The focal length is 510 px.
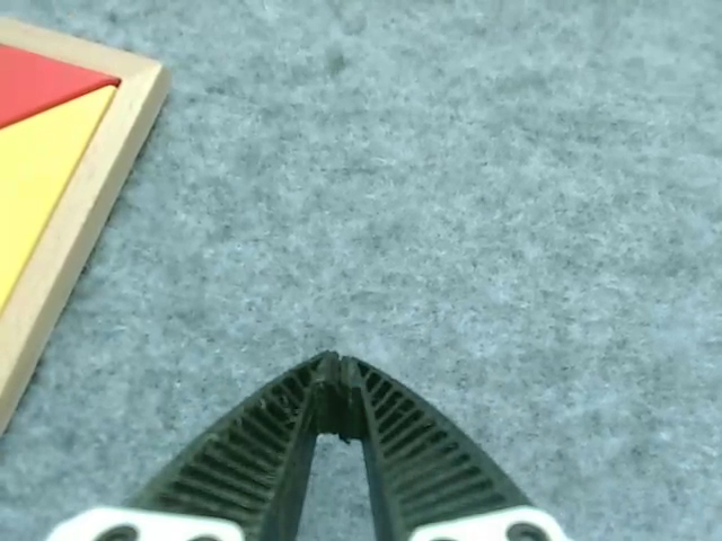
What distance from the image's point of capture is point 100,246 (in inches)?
5.83

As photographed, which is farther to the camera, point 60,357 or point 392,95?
point 392,95

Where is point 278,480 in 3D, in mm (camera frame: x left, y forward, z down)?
(16, 85, 35)

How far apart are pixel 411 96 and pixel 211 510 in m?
0.131

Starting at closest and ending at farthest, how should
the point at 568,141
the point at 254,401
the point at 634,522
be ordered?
the point at 254,401, the point at 634,522, the point at 568,141

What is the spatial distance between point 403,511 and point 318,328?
70 millimetres

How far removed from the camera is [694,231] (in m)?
0.153

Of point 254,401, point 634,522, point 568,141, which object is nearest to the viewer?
point 254,401

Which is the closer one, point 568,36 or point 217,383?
point 217,383

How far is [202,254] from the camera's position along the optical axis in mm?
148

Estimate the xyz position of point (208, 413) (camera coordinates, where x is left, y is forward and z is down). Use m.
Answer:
(0.044, 0.136, 0.038)

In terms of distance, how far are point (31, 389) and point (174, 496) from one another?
0.083 meters

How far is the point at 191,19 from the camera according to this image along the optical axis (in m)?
0.169

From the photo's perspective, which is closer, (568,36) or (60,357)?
(60,357)

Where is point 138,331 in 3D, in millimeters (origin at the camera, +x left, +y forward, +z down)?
(65, 142, 17)

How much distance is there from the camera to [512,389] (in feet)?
0.460

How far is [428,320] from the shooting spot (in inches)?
5.69

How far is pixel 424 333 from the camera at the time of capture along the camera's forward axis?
0.471 feet

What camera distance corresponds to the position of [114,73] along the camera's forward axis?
0.153m

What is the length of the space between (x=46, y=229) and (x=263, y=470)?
99 millimetres

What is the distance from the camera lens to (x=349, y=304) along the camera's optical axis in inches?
5.71

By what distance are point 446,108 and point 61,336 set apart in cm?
13.2

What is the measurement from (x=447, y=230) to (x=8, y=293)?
0.121 metres
